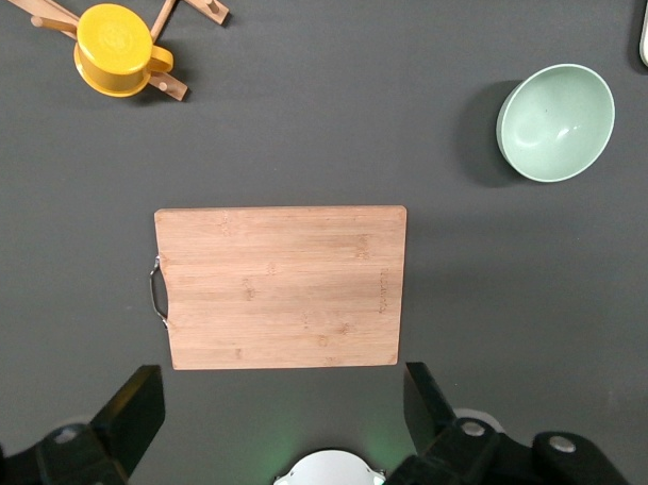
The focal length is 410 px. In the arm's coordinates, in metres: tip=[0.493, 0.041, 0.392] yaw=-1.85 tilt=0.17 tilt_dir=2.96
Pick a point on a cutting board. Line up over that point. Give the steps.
Cutting board: pixel (281, 285)
Going straight down, the gripper lands at: (297, 204)
Offset right in the image ~ -0.025 m
Offset up in the image ~ -0.111 m
Image right, in the arm's axes = (cos(yaw), sin(yaw)) = (cos(-1.85), sin(-1.85)) = (-0.276, -0.961)
Image up, in the arm's axes = (-sin(yaw), cos(yaw)) = (0.961, -0.276)
Move = offset right * image right + offset up * image up = -0.025 * (-0.276, -0.961) + (-0.111) * (0.961, -0.276) = (-0.100, 0.055) m
New position = tip + move = (0.493, 0.041) + (-0.100, 0.055) = (0.393, 0.096) m
Length of the move = sqrt((-0.100)**2 + 0.055**2) = 0.114 m
Lined up to begin with (within 0.02 m)? 0.114 >= 0.02, so no
